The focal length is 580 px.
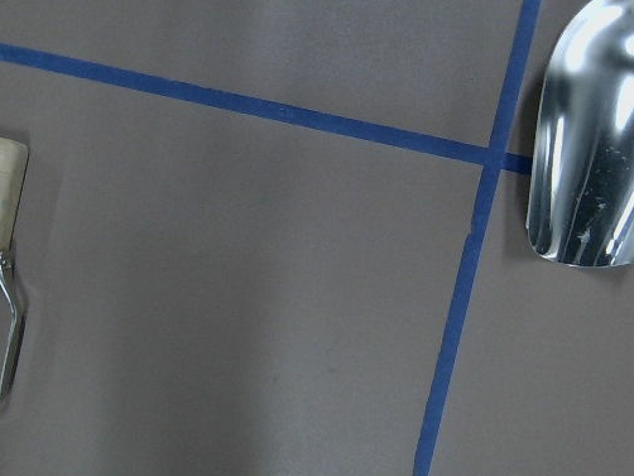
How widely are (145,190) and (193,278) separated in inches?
2.28

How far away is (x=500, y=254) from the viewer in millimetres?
338

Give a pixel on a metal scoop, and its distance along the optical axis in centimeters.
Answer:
[611,123], 31.6 centimeters

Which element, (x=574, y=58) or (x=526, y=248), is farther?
(x=526, y=248)

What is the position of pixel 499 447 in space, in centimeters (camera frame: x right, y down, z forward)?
(10.5, 12.1, 33.8)

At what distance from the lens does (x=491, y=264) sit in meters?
0.338

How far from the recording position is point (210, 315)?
1.098ft

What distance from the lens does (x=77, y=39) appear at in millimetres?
332

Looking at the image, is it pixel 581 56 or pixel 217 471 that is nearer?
pixel 581 56

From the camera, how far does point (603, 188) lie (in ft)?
1.055

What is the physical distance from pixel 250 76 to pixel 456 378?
209 millimetres

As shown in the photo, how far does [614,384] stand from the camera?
340 millimetres

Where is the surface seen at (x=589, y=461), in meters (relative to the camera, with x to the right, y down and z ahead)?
(0.157, 0.129, 0.340)

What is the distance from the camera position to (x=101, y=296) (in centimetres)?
33.3

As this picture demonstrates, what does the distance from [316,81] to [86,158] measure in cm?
13.9

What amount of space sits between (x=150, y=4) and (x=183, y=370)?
211 mm

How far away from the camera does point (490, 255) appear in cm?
33.8
